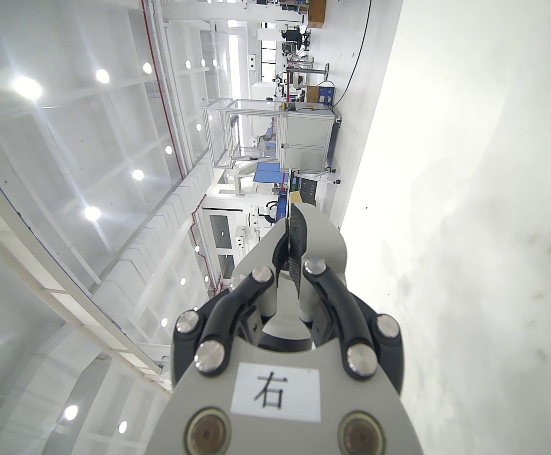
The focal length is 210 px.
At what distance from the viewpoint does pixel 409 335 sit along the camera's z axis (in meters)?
0.289

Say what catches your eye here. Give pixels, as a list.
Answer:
- thin key (289, 193)

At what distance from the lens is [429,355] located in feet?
0.802

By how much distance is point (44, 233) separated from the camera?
274.5 cm

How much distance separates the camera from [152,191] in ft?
17.064

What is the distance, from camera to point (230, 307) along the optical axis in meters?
0.086

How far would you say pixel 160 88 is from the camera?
4968 mm

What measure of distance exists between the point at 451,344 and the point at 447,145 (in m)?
0.222

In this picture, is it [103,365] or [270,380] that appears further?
[103,365]

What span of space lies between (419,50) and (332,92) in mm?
3840

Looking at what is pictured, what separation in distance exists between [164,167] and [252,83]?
12.479ft

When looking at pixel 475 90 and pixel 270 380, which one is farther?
pixel 475 90

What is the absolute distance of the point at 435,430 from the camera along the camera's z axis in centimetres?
21.4

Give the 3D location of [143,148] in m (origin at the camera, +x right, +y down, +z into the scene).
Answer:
(-3.108, -1.642, 4.859)

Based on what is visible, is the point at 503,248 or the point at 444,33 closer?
the point at 503,248

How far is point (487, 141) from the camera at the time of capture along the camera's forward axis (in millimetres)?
181

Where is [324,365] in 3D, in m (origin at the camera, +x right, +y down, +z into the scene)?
(0.017, 0.050, 0.069)

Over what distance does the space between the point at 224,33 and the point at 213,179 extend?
4.433 metres
